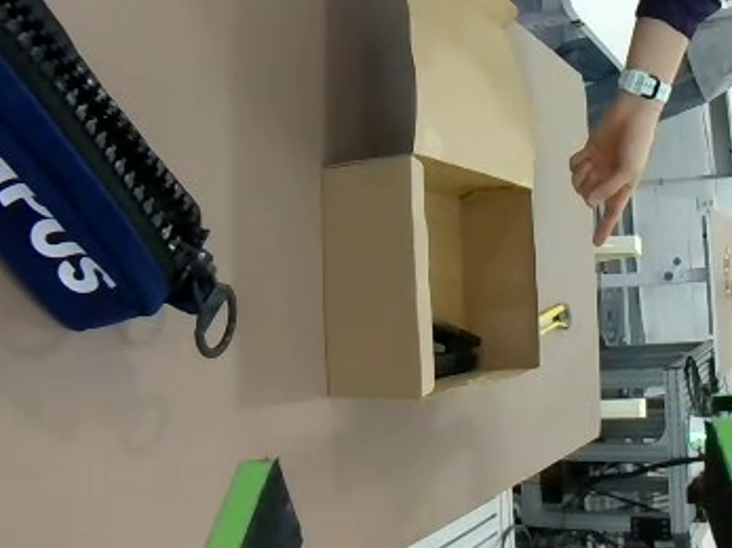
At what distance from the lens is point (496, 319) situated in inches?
30.40

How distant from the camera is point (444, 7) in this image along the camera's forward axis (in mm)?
618

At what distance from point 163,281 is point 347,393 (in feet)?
0.853

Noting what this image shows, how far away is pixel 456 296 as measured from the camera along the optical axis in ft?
2.559

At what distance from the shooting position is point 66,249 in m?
0.347

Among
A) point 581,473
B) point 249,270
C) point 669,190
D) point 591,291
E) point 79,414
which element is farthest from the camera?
point 669,190

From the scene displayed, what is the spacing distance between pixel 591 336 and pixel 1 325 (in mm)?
960

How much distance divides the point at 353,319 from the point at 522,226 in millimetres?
260

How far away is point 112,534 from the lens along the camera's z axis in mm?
413

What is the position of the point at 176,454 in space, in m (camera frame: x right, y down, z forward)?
(-0.120, 0.112, 0.460)

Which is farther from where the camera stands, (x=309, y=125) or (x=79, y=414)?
(x=309, y=125)

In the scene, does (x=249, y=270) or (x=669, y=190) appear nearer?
(x=249, y=270)

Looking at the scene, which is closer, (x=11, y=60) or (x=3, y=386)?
(x=11, y=60)

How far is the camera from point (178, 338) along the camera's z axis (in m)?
0.468

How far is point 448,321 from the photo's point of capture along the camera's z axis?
762 mm

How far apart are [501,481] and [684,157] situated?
3403mm

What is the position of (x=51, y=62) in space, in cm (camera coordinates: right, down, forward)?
(-13.8, -8.8, 30.4)

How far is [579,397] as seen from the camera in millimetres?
1089

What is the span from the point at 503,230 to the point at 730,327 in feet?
7.678

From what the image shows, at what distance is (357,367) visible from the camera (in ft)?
1.903

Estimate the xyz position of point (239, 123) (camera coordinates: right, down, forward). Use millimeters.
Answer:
(-90, -104, 523)

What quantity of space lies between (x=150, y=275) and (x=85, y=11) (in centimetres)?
17.6

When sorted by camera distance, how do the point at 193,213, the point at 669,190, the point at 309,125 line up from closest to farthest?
the point at 193,213
the point at 309,125
the point at 669,190
